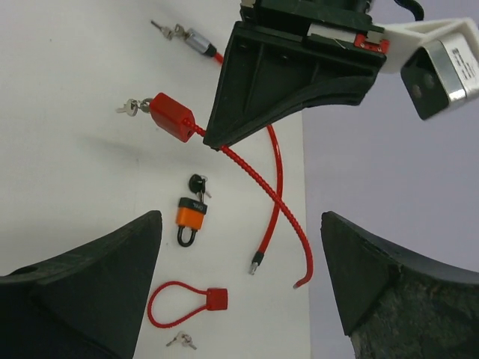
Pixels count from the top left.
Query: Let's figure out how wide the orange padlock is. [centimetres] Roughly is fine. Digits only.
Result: 4
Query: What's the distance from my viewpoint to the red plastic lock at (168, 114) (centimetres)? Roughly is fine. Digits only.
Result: 22
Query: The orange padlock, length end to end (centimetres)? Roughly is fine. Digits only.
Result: 7
